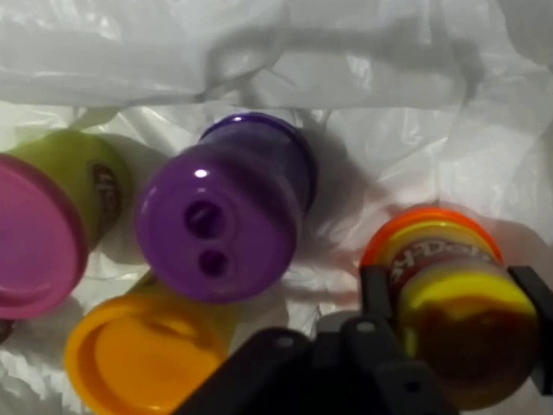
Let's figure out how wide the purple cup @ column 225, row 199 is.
1.6 inches.
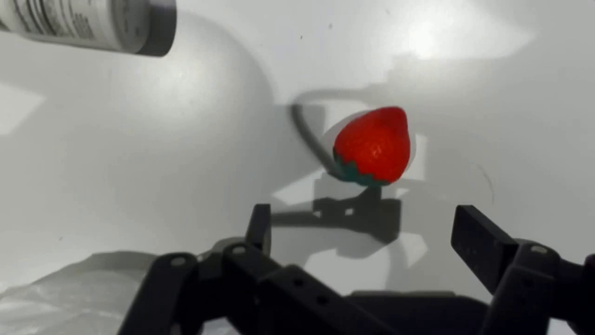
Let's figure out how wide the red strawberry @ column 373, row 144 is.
1.7 inches.
